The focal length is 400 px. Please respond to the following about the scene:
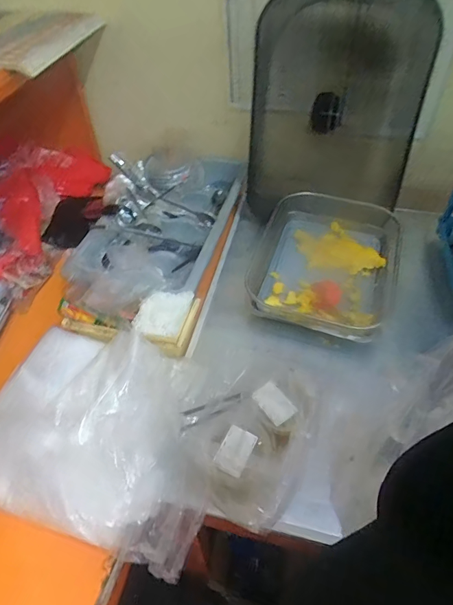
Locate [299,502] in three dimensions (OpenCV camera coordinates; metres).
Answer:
(0.104, 0.285, 0.577)

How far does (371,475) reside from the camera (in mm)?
590

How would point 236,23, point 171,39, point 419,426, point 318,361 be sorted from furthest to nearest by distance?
point 171,39 → point 236,23 → point 318,361 → point 419,426

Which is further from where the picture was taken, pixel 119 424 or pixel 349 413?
pixel 349 413

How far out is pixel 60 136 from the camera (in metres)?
1.11

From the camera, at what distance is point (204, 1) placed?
0.97 meters

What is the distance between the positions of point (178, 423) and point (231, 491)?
0.369 feet

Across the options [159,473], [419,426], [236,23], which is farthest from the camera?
[236,23]

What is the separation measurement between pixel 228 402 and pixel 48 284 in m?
0.58

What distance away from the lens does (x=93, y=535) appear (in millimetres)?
555

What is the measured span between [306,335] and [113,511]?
434 mm

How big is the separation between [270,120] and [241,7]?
0.796ft

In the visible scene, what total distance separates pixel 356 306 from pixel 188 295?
325 mm

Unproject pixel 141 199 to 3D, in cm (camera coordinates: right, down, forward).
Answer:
(-21.6, -25.9, 102.3)

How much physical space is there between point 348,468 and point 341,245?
44.6 cm

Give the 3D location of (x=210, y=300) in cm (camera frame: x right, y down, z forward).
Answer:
(-3.3, -0.4, 83.1)

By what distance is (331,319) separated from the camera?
2.508ft

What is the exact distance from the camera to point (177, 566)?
1.684 feet

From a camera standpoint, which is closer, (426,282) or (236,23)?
(426,282)

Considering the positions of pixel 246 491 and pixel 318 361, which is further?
pixel 318 361

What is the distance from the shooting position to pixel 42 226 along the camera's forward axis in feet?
3.50

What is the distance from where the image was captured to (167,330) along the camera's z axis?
2.296 feet

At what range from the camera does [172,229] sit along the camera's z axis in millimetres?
945
